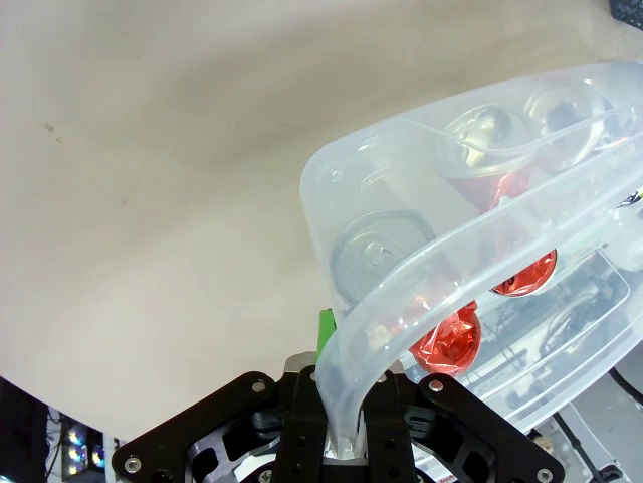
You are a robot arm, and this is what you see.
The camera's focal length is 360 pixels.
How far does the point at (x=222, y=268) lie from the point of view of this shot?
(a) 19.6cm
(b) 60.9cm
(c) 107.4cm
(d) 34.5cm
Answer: (d)
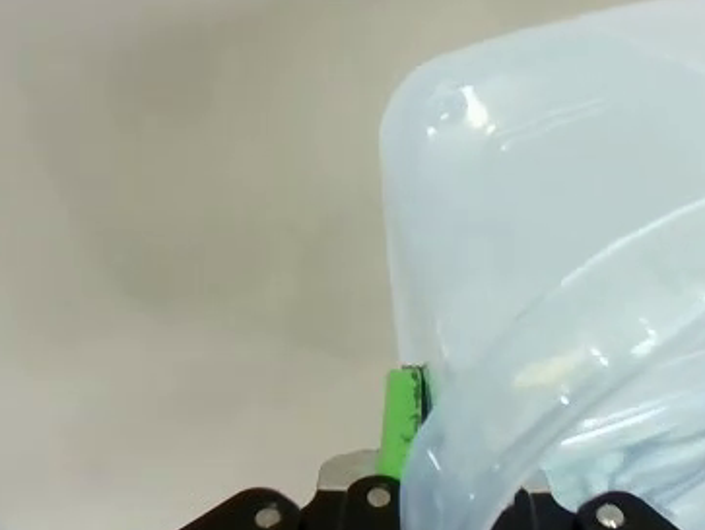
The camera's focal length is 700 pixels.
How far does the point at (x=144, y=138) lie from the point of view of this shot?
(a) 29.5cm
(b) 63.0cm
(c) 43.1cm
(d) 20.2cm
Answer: (d)
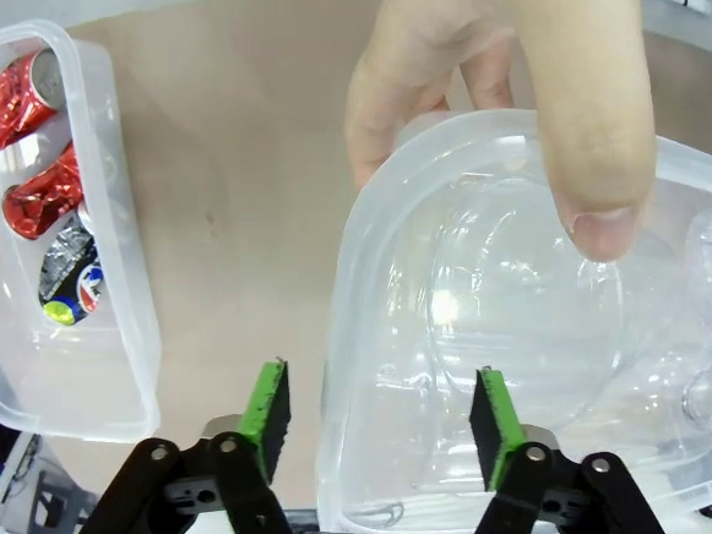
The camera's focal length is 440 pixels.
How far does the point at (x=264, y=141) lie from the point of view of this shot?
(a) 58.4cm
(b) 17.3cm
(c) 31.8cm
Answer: (c)
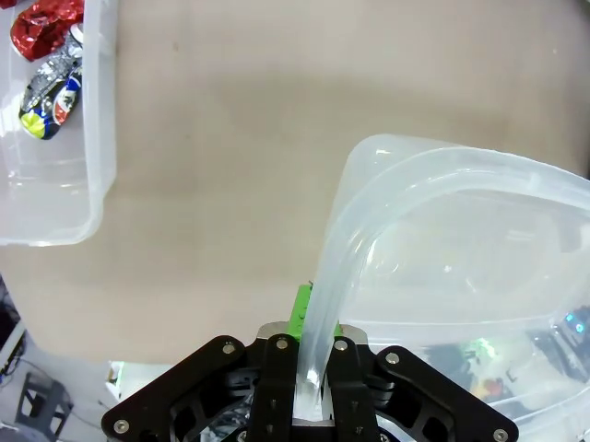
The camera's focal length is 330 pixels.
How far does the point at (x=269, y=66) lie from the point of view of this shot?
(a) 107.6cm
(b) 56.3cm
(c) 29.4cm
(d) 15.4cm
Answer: (c)
